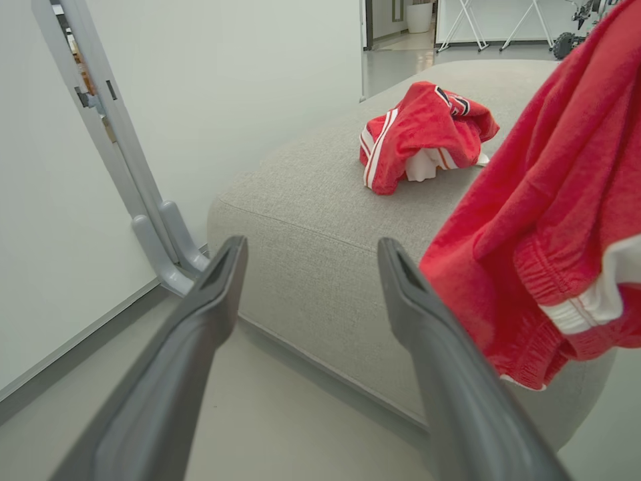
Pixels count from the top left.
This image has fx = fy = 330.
In this photo, of the surface at x=346, y=31 and the surface at x=404, y=17, the one closer to the camera is the surface at x=346, y=31.
A straight line from the surface at x=404, y=17 to the surface at x=346, y=31 would be 425 cm long.
Relative to the camera, the surface at x=483, y=77 is deeper than the surface at x=73, y=286 by 21 cm.
The distance between the lens and the surface at x=394, y=262 is 9 cm.
Looking through the camera, the surface at x=335, y=156 is about 50 cm away.
The z-distance from the camera to the surface at x=32, y=422 is 56 cm.
